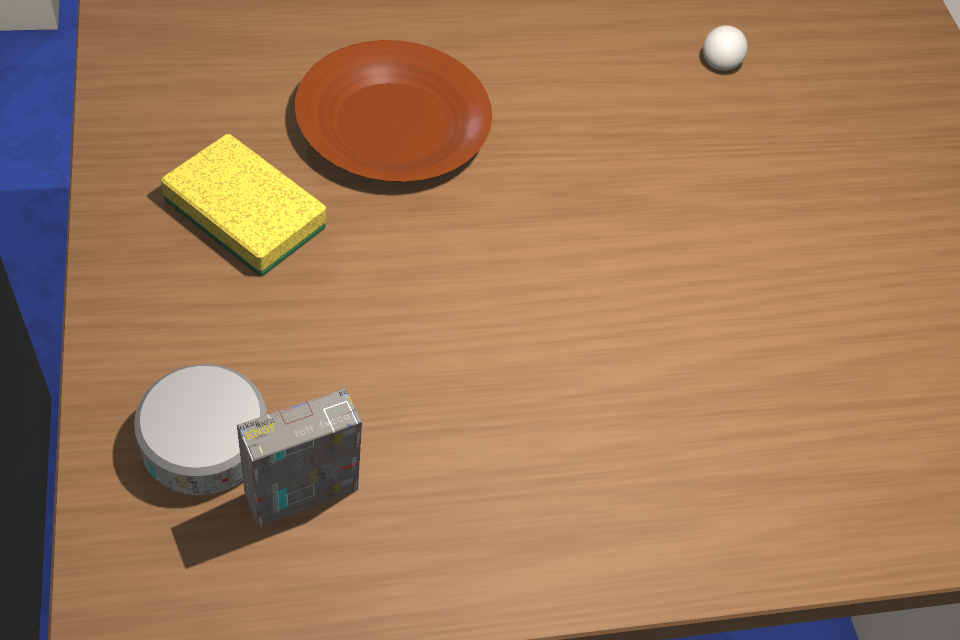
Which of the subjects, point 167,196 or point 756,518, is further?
point 167,196

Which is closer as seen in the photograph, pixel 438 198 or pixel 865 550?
pixel 865 550

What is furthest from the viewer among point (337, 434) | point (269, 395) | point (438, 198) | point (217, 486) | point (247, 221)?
point (438, 198)

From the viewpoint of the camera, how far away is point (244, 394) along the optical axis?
0.775 meters

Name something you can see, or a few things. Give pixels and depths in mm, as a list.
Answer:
- sponge [244, 204]: 881 mm
- can [196, 427]: 757 mm

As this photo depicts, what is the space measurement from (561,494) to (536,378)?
0.094 m

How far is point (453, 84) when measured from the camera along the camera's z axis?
998 mm

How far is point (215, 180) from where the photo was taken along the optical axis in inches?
35.08

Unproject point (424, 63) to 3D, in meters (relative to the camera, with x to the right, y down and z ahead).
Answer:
(-0.048, -0.222, 1.007)

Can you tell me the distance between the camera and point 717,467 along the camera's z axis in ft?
2.705

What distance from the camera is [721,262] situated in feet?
3.066

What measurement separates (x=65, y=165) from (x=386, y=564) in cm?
127.9

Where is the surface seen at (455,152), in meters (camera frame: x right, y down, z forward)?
(-0.020, -0.137, 0.952)

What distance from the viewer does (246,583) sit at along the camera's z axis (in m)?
0.737

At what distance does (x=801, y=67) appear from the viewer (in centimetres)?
108.2

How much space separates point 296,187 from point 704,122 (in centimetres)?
37.0

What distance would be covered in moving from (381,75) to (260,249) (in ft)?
0.750

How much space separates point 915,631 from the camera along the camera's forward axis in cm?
137.4
